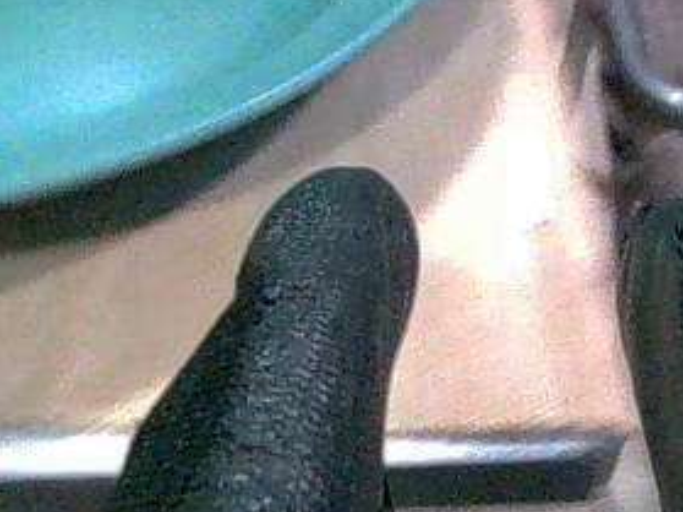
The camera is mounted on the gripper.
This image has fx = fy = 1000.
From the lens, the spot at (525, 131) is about 18.2 centimeters away.
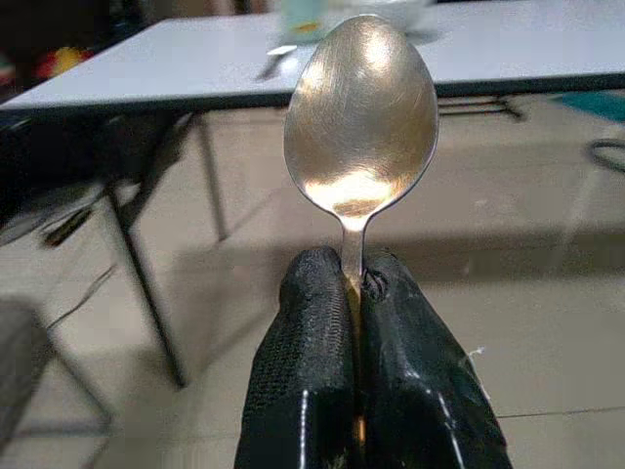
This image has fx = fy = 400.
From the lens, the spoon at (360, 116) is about 11.6 centimeters away.
